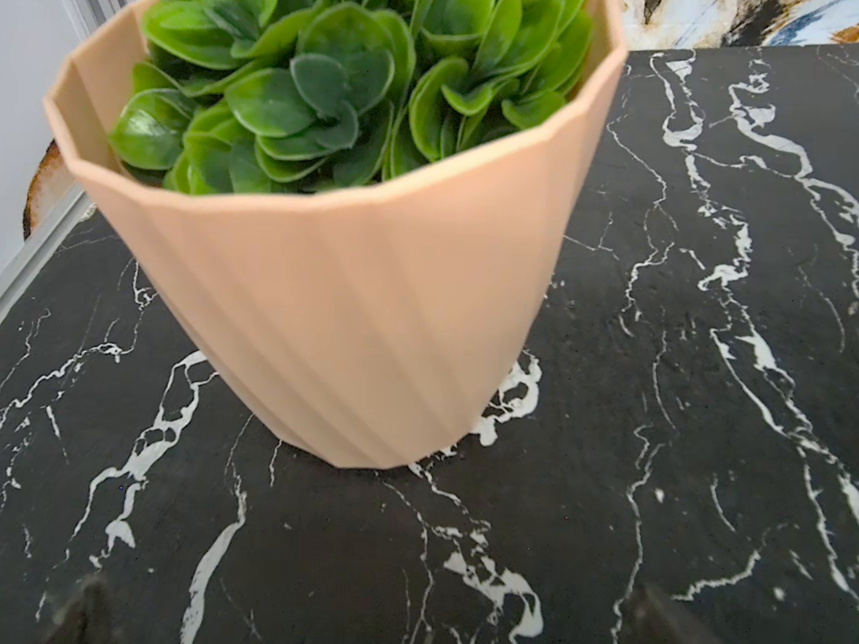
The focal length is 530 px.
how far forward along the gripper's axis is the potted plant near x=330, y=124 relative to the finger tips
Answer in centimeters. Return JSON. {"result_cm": 6.4}
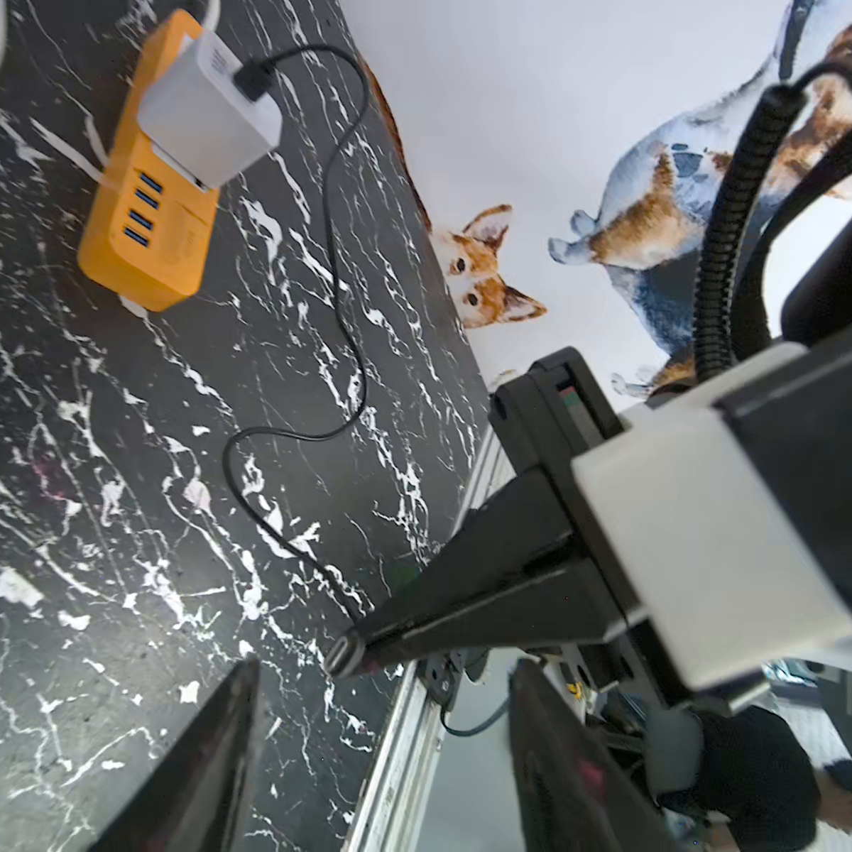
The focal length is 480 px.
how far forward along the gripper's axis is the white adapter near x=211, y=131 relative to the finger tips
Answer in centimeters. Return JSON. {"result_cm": 21.4}
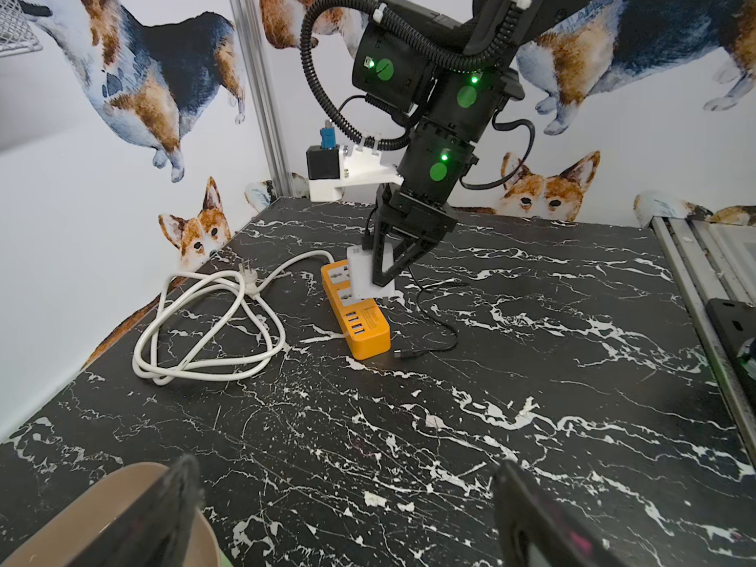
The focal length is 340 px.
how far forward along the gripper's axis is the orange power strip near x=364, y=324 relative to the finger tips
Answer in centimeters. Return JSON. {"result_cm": 29.2}
